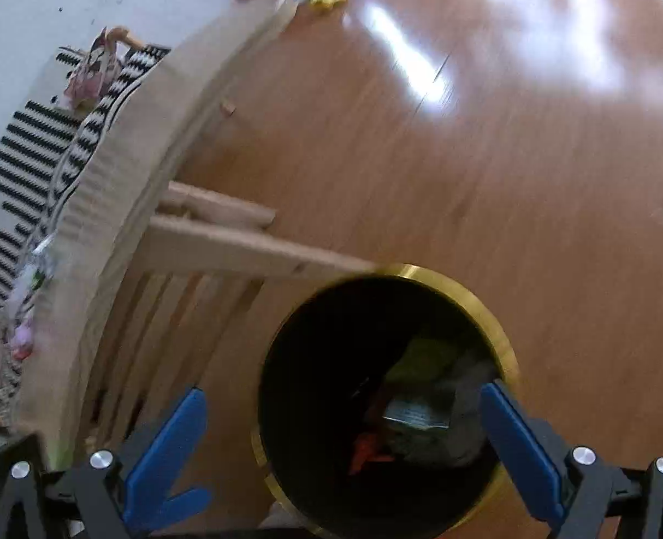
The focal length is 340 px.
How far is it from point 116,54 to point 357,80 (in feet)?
3.246

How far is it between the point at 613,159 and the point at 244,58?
2.075 ft

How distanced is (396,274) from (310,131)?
764 mm

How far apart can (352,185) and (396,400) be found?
0.492 m

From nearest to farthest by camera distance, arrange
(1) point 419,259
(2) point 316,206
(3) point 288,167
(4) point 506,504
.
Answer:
(4) point 506,504 < (1) point 419,259 < (2) point 316,206 < (3) point 288,167

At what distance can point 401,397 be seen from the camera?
16.27 inches

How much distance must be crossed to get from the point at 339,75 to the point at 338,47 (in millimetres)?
214

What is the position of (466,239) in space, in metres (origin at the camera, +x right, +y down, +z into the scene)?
(0.236, -0.056, 0.557)

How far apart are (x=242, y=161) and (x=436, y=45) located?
28.35 inches

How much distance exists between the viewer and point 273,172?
3.058 ft

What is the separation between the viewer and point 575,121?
0.502 meters

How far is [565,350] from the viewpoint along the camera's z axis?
40.2 centimetres

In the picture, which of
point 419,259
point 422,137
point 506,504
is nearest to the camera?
point 506,504

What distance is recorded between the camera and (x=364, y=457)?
39.2cm

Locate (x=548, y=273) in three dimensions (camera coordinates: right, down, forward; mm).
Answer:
(346, 0, 457)

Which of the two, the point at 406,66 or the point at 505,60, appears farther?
the point at 406,66

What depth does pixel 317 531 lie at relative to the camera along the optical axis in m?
0.223

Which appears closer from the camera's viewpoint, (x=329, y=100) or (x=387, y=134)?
(x=387, y=134)

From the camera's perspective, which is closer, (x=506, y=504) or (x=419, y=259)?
(x=506, y=504)

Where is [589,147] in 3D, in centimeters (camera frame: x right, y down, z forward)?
(48.9, -24.8, 47.2)

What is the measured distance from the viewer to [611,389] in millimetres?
340

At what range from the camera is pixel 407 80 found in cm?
79.2

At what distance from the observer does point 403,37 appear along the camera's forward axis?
88.9 centimetres
